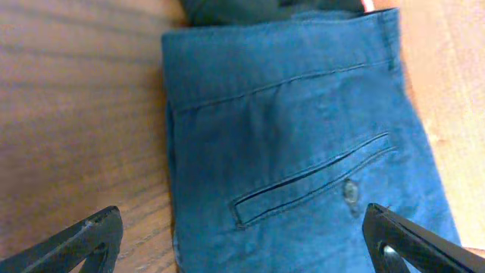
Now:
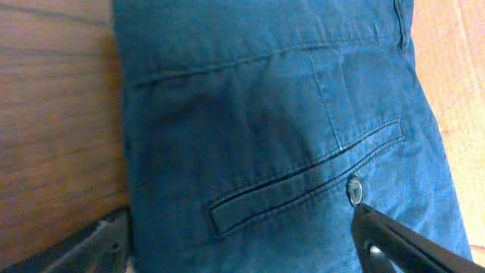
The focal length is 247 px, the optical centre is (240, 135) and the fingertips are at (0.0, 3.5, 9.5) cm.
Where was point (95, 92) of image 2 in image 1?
[147, 115]
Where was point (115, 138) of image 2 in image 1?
[161, 150]
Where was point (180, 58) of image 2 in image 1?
[213, 90]
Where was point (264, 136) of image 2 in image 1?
[276, 148]
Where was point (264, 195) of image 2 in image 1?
[277, 194]
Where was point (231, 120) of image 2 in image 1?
[250, 135]
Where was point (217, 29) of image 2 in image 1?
[238, 67]
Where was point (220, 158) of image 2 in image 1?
[242, 165]
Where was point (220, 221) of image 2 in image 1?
[243, 214]
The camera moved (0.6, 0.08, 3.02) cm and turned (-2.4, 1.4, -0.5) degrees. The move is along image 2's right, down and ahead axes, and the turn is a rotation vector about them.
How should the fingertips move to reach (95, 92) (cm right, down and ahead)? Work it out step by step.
Match in image 1: (147, 115)
Lens distortion: small
Corrected for the turn = (147, 115) rotated by (2.4, -1.4, 0.5) degrees = (140, 103)
Shift in x = 140 − 95 = 45 px
Pixels from centre = 140 − 240 = -100 px
Depth = (focal length × move right − pixels from centre × move ahead) ÷ shift = (247 × 0.6 − (-100) × 3.02) ÷ 45 = (148.2 − (-302)) ÷ 45 = 450.2 ÷ 45 = 10.0 cm
Right of the camera = (x − centre x) × depth ÷ focal length = (95 − 240) × 10.0 ÷ 247 = -5.9 cm
Down from the camera = (y − centre y) × depth ÷ focal length = (92 − 135) × 10.0 ÷ 247 = -1.7 cm
Offset = (right, down, depth) − fingertips = (-5.9, -1.7, 10.0) − (0.0, 3.5, 9.5) = (-5.9, -5.2, 0.5) cm
Between the fingers? no
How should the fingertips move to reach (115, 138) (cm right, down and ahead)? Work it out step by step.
Match in image 1: (161, 150)
Lens distortion: small
Corrected for the turn = (161, 150) rotated by (2.4, -1.4, 0.5) degrees = (154, 139)
Shift in x = 154 − 115 = 39 px
Pixels from centre = 154 − 240 = -86 px
Depth = (focal length × move right − pixels from centre × move ahead) ÷ shift = (247 × 0.6 − (-86) × 3.02) ÷ 39 = (148.2 − (-259.72)) ÷ 39 = 407.92 ÷ 39 = 10.5 cm
Right of the camera = (x − centre x) × depth ÷ focal length = (115 − 240) × 10.5 ÷ 247 = -5.3 cm
Down from the camera = (y − centre y) × depth ÷ focal length = (138 − 135) × 10.5 ÷ 247 = 0.1 cm
Offset = (right, down, depth) − fingertips = (-5.3, 0.1, 10.5) − (0.0, 3.5, 9.5) = (-5.3, -3.4, 1.0) cm
Between the fingers? no
